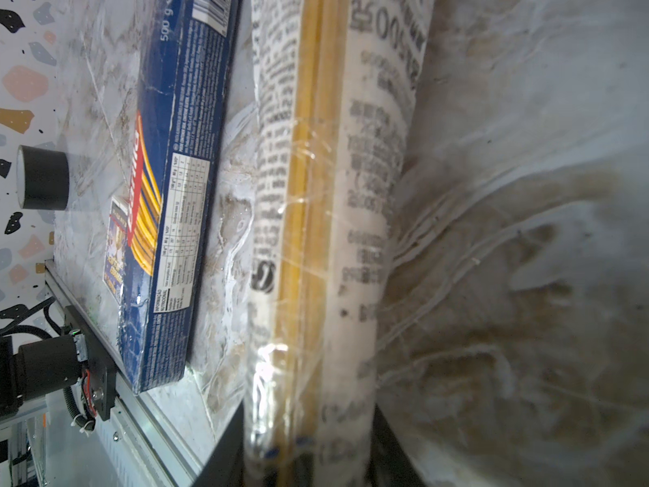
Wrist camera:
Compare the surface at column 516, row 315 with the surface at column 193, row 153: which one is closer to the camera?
The surface at column 516, row 315 is nearer the lens.
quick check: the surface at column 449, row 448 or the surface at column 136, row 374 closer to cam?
It's the surface at column 449, row 448.
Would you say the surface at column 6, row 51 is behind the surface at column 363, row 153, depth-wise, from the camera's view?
Yes
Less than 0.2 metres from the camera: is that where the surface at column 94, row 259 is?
No
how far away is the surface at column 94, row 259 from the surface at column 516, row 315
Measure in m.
roughly 0.446 metres
